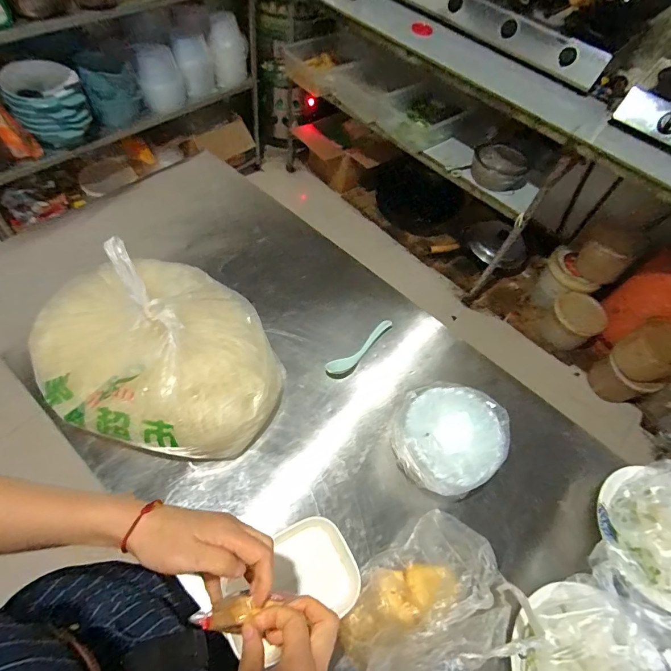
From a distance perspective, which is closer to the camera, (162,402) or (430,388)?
(162,402)

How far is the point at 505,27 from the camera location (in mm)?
1392

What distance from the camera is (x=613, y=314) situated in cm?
169.8

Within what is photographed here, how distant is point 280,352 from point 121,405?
27.1cm

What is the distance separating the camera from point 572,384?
1.719m

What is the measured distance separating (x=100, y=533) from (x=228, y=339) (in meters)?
0.304

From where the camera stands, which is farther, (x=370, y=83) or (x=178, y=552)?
(x=370, y=83)

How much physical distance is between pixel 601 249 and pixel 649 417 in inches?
27.67

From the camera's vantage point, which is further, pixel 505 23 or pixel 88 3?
pixel 505 23

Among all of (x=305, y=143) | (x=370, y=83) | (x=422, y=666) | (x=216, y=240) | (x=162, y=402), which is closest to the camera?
(x=422, y=666)

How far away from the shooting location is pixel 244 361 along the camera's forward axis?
586 millimetres

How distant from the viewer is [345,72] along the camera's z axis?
5.399 feet

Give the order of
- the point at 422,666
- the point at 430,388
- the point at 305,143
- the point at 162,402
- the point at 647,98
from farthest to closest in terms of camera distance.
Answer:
the point at 305,143 > the point at 647,98 > the point at 430,388 > the point at 162,402 > the point at 422,666

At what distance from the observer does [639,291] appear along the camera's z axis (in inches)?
64.46

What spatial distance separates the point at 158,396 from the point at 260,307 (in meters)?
0.281

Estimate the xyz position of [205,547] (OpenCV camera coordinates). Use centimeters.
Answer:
(-10.8, 17.6, 33.6)

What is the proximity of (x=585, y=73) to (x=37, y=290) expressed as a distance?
1.695 meters

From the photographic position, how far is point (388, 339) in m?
0.764

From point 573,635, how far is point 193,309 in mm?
627

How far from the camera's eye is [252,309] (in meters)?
0.695

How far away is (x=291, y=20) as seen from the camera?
5.602 feet

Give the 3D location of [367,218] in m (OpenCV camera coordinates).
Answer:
(0.175, -0.636, 2.202)

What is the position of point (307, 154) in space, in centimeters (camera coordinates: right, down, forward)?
(-15.4, -98.8, 221.5)
